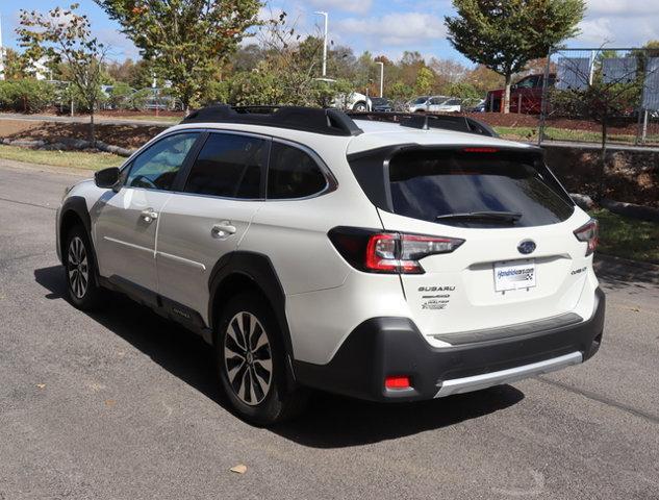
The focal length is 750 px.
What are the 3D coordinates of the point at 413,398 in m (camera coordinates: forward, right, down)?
(3.74, 0.42, 0.74)

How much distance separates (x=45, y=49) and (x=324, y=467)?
22.7 meters

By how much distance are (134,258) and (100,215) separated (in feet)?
2.47

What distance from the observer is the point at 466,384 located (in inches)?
151

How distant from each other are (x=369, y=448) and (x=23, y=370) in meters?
2.55

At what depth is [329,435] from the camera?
14.1 feet

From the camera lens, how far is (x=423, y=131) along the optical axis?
174 inches

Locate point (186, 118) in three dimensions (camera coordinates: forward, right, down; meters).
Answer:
(5.59, -1.06, -0.98)

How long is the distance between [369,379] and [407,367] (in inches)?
7.8

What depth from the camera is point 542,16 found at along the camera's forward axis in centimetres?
3659

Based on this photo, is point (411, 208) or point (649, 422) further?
point (649, 422)

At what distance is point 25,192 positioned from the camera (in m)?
15.2

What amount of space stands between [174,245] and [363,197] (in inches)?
66.6

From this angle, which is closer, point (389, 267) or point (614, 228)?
point (389, 267)

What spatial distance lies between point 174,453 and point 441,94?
152 feet

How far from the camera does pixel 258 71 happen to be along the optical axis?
18.0 metres

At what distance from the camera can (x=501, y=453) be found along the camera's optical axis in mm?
4078

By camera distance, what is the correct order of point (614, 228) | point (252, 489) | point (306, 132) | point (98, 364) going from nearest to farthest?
point (252, 489) < point (306, 132) < point (98, 364) < point (614, 228)

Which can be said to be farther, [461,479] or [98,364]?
[98,364]

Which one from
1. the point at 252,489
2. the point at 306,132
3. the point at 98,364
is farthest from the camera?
the point at 98,364

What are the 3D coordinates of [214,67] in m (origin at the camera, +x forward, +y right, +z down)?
(21.92, -3.33, -5.32)

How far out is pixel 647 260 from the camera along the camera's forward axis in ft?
31.4

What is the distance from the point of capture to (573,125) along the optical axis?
1441 centimetres
